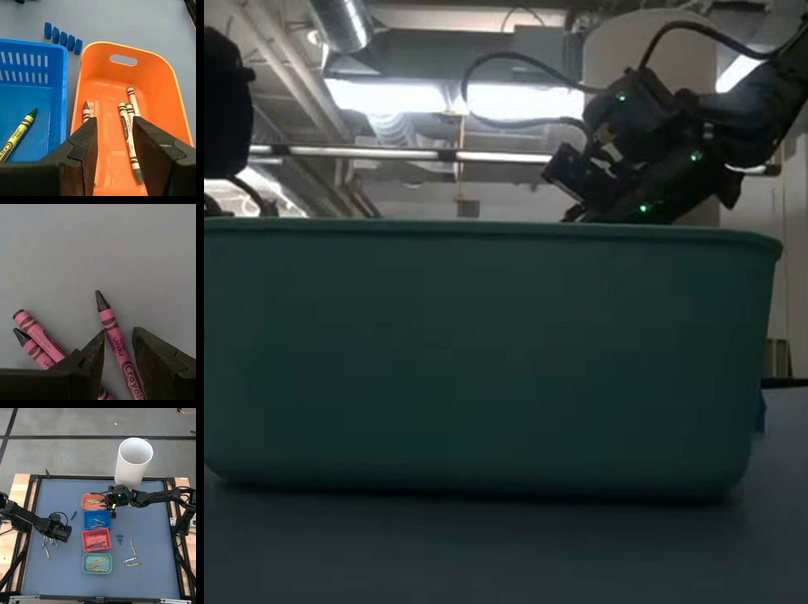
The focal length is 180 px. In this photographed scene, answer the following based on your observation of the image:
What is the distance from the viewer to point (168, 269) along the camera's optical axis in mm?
103

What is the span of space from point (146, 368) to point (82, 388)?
1.99 inches

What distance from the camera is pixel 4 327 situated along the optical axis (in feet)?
0.370

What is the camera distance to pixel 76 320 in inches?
4.23

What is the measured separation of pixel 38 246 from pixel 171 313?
0.299 feet

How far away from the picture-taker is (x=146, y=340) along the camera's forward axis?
0.084 metres

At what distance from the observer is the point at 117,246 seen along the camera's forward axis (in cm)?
10.7

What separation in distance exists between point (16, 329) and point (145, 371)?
7.9 cm

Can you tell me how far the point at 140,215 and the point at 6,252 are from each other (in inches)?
3.46

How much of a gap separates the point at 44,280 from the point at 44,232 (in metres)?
0.031

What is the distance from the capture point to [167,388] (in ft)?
0.206

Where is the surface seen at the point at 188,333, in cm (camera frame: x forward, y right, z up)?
(10.0, 5.2, -1.8)

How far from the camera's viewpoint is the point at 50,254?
111mm

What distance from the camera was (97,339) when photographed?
0.277 feet

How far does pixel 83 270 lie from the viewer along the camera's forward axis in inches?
4.28

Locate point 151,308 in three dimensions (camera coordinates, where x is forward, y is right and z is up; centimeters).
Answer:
(10.3, 3.1, -0.4)

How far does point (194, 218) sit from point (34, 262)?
100 mm

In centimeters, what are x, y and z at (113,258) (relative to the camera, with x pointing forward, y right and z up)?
(10.7, 0.9, 2.6)
